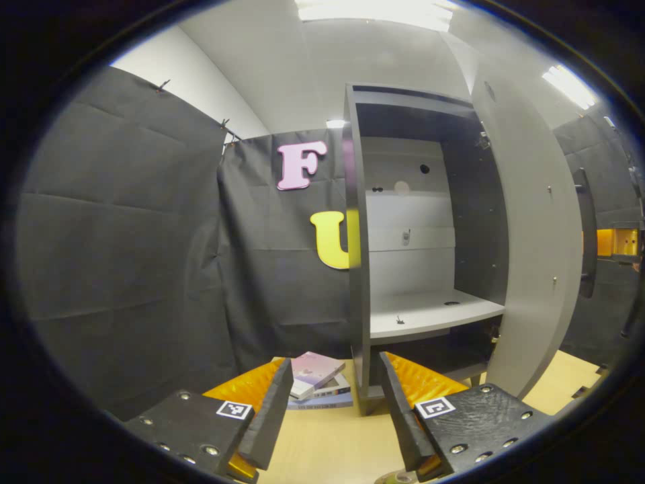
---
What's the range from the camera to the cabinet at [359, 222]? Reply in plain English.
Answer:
Depth: 38.4 cm.
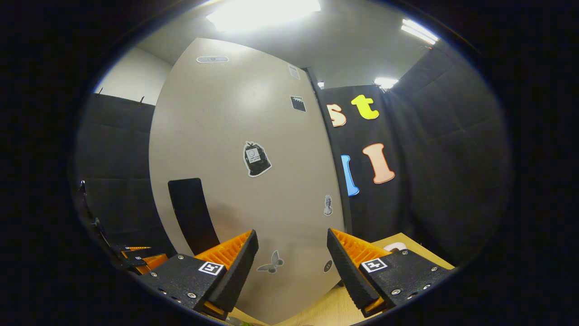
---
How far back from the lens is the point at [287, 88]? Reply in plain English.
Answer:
That's 27.5 cm.
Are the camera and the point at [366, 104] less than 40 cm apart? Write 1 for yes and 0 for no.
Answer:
0
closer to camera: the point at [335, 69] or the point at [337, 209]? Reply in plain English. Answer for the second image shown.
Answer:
The point at [337, 209] is closest.
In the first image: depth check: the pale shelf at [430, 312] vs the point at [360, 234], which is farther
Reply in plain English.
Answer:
The pale shelf at [430, 312].
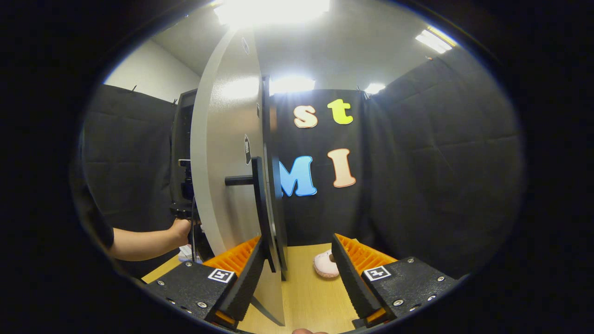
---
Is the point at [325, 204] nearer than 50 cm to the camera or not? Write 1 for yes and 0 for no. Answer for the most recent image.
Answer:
0
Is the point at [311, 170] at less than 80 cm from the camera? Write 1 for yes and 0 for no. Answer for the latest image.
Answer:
0
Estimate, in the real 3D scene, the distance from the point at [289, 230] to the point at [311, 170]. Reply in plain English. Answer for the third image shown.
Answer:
About 46.5 cm apart.
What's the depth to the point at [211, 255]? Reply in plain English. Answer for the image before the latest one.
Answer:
Depth: 8.0 cm.
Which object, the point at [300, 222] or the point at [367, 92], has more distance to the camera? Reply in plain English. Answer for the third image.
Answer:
The point at [367, 92] sits farther back.
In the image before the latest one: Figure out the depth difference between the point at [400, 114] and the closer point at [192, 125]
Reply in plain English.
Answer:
Roughly 65.1 cm.
